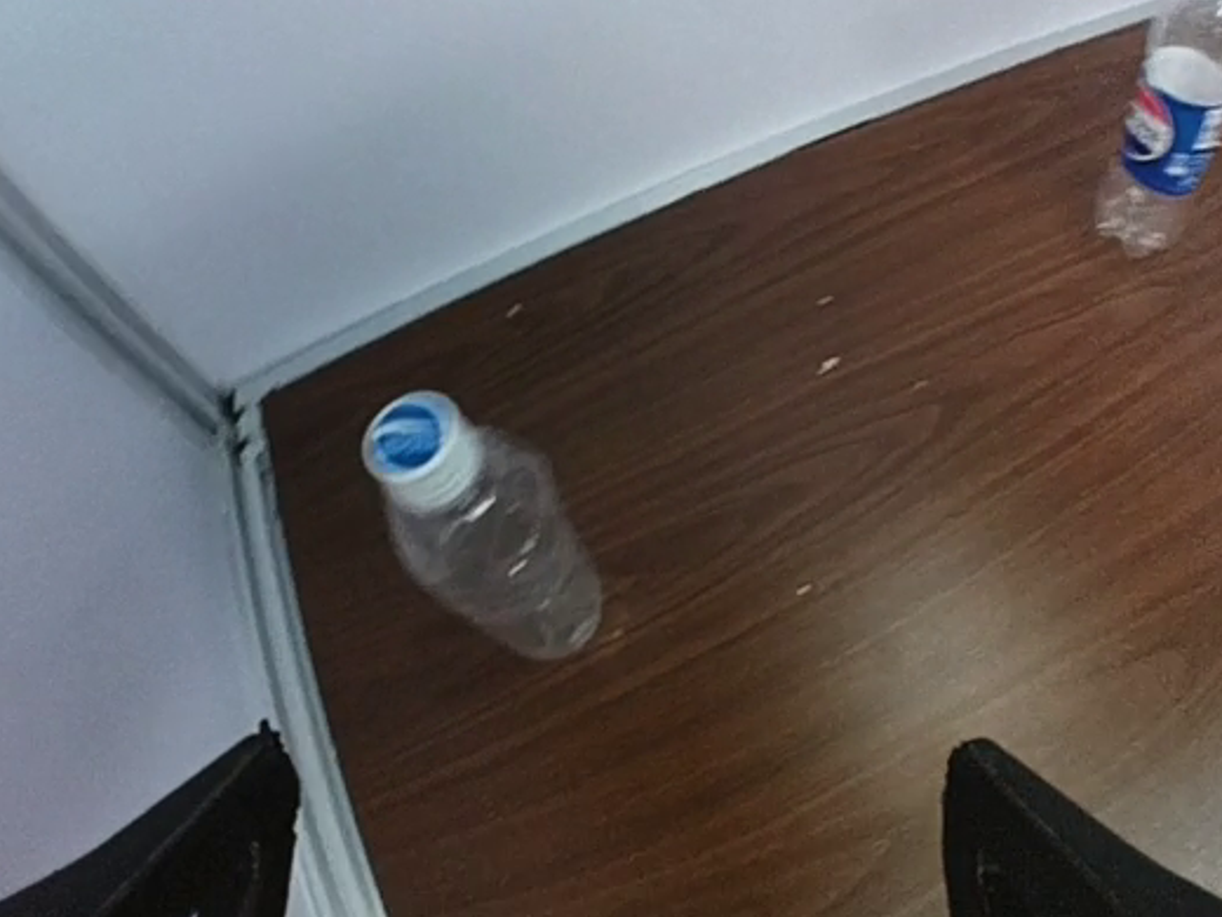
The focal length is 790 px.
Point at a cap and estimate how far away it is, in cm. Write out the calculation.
Position in the image: (419, 447)
Edges: (385, 407), (459, 495)
Apparent size = sqrt((459 - 385)^2 + (495 - 407)^2) = 115 px
Physical size ≈ 3.6 cm
Distance = focal length * physical size / apparent size = 790 * 3.6 / 115 = 24.7 cm
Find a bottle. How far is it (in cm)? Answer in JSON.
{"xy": [482, 537], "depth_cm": 26.8}
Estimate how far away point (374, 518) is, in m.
0.471
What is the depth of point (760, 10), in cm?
49.6
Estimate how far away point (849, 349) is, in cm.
46.8
